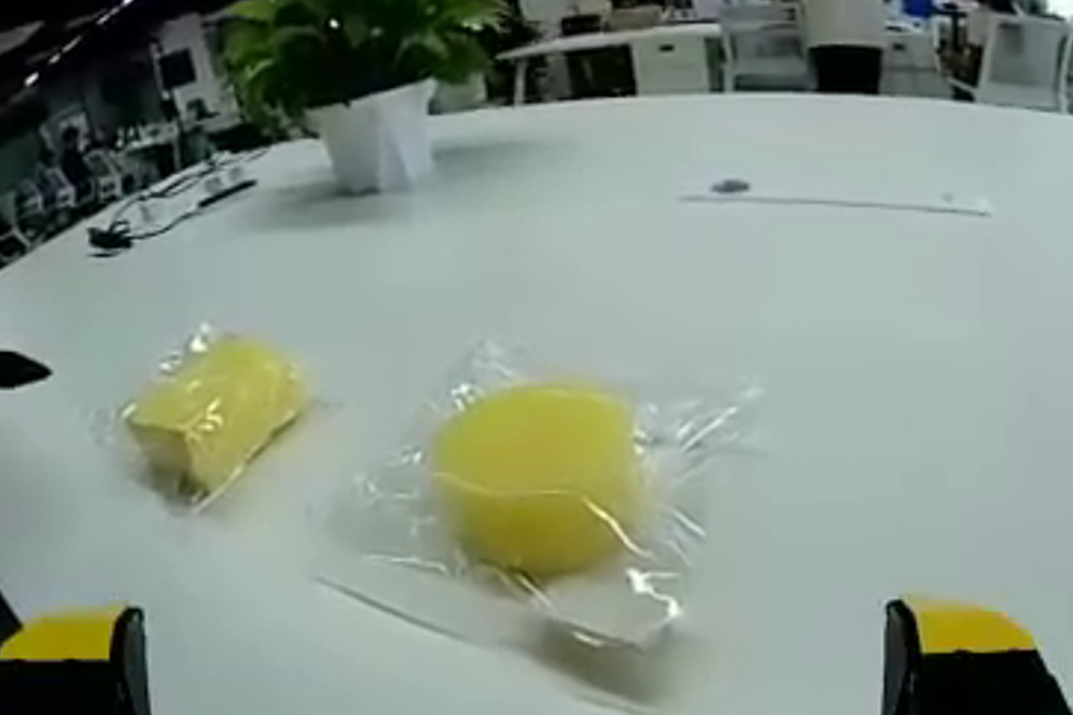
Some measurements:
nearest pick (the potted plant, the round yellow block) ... The round yellow block.
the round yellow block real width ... 3.0 inches.
